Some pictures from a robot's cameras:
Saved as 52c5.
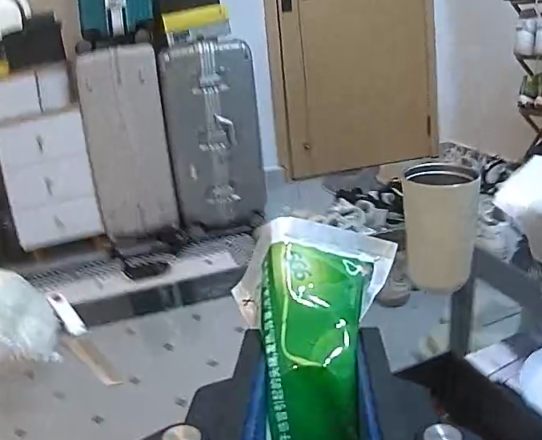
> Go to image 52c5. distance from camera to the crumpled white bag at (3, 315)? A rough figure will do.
about 419 mm
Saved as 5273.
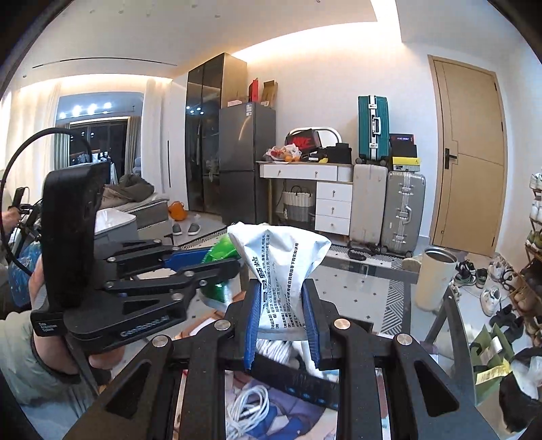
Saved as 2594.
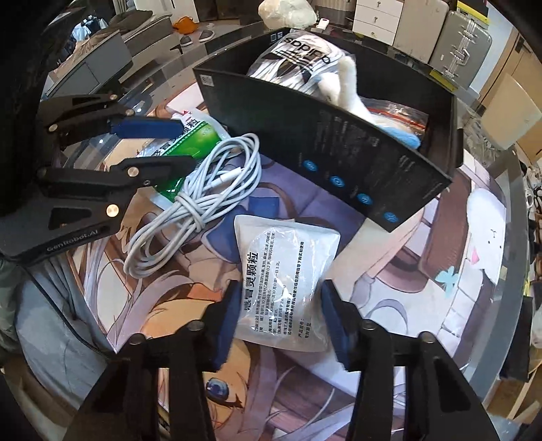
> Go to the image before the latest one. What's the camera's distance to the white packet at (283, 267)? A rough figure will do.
about 118 mm
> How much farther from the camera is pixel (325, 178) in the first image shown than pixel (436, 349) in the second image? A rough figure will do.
2181 mm
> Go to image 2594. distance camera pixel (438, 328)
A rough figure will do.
about 135 mm
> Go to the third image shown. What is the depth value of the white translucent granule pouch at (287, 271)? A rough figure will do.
about 134 mm
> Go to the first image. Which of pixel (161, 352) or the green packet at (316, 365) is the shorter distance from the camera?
the green packet at (316, 365)
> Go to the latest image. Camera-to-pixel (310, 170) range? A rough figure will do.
about 161 mm
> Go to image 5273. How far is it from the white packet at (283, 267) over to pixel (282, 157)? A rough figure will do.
about 2004 mm
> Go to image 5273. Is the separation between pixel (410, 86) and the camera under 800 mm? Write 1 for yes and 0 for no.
0
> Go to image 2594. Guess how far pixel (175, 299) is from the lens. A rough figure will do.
about 155 mm
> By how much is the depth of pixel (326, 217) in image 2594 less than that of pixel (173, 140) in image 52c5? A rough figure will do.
1579 mm
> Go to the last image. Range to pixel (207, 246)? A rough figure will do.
about 167 mm
